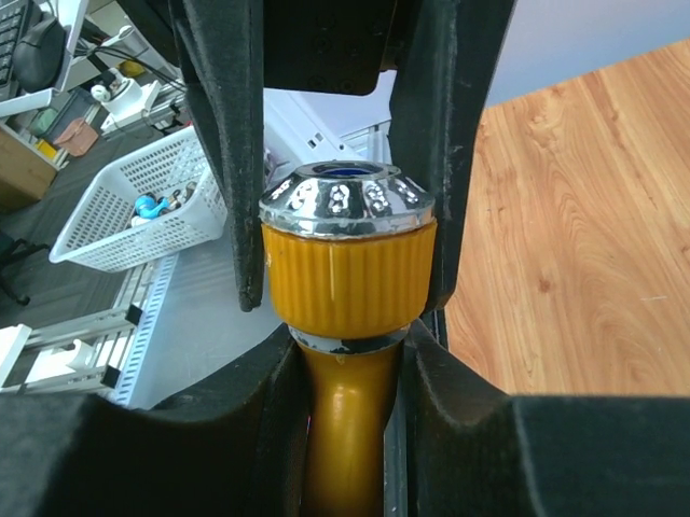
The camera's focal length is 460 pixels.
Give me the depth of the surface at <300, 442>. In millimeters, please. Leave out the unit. 105
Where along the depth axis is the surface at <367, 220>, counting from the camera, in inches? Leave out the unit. 3.5
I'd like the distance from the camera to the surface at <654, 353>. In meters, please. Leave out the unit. 0.407
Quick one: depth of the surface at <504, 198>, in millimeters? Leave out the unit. 596
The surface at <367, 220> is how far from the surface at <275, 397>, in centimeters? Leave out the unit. 3.6
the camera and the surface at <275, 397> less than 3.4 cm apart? No
